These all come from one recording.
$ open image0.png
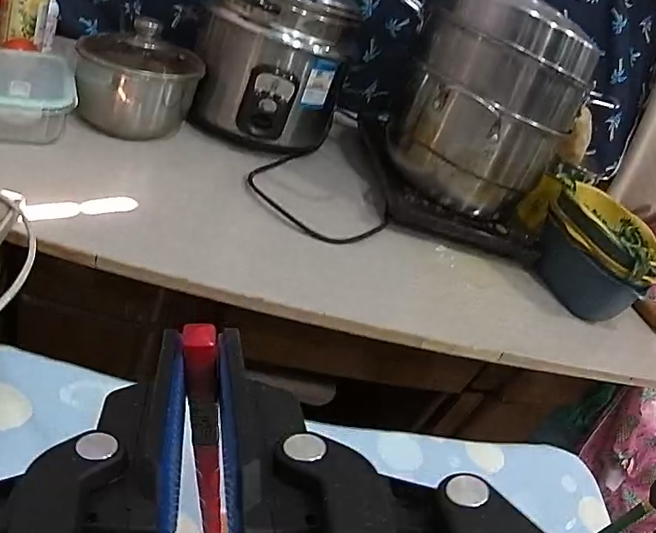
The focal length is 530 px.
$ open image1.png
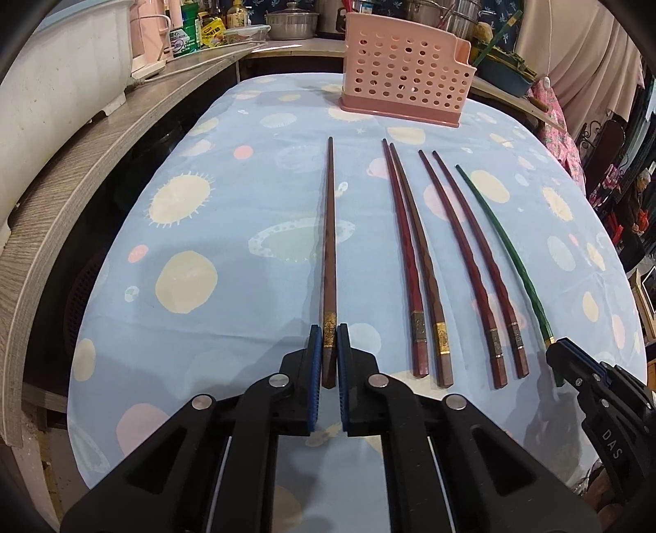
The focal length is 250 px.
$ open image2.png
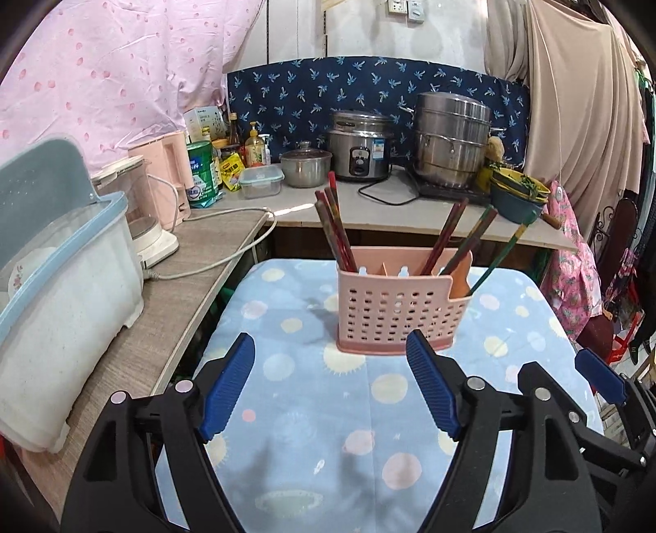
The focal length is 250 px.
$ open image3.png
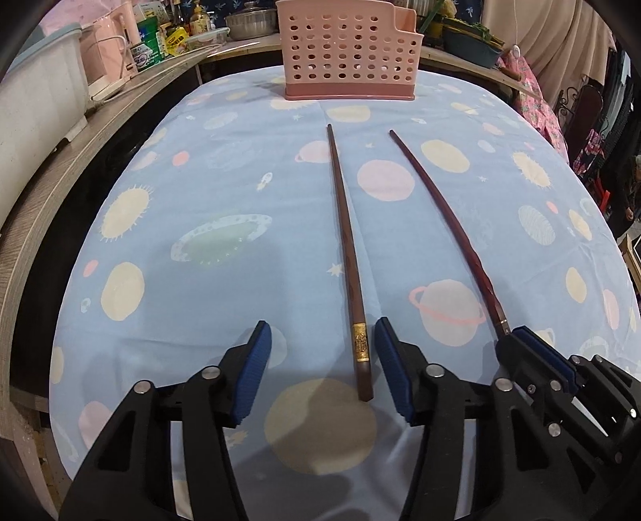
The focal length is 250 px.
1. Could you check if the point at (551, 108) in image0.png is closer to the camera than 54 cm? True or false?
false
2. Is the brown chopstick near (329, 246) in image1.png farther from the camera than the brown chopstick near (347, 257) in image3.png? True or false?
true
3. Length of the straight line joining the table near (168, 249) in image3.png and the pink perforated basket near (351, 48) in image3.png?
29.6 cm
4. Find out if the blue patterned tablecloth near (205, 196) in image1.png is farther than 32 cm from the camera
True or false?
false
